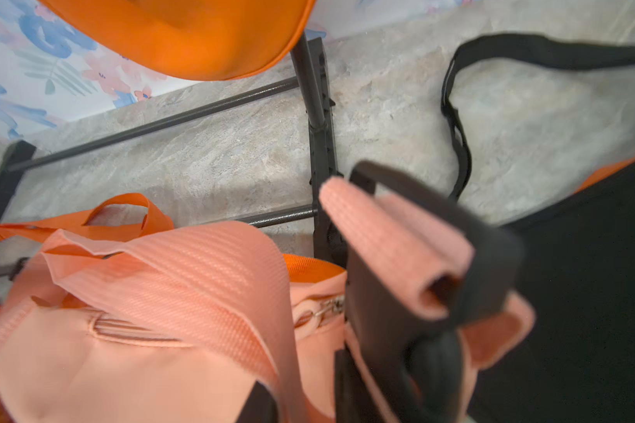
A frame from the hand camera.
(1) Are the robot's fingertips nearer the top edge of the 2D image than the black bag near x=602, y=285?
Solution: No
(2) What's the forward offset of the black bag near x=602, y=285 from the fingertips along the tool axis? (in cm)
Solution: 7.5 centimetres
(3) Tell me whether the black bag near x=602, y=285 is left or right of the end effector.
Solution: Right
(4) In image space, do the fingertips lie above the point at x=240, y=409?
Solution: Yes
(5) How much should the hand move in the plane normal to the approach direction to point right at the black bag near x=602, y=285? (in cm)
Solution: Right 19.2 centimetres / down 2.8 centimetres
